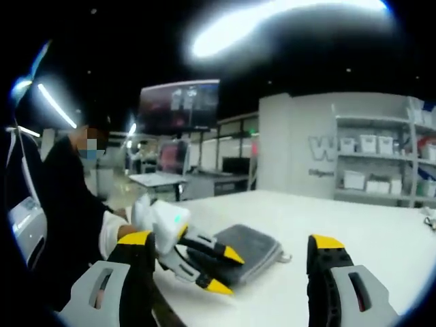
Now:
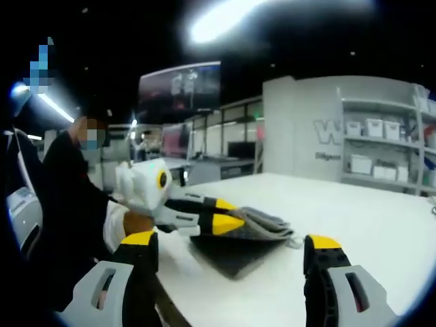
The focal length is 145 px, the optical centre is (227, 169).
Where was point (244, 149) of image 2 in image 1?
[239, 165]
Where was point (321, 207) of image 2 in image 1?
[310, 224]
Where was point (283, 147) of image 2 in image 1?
[276, 164]
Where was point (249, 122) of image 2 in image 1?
[245, 137]
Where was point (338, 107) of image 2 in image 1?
[332, 124]
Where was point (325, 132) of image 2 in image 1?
[319, 149]
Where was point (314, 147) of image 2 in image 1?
[307, 163]
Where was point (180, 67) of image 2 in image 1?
[180, 82]
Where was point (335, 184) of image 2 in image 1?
[328, 202]
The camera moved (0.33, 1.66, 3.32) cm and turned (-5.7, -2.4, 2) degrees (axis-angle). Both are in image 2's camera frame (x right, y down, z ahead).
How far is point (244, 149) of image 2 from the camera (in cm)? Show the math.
In image 1: (239, 165)
Lens distortion: small
Corrected for the turn = (239, 165) rotated by (5.7, 2.4, -2) degrees = (245, 150)
Shift in x = 245 - 244 = 1 px, too small to triangulate
Depth by eye: about 339.6 cm
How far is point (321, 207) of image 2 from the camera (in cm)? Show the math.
In image 1: (310, 224)
Lens distortion: too large to triangulate
Depth by eye: about 49.3 cm
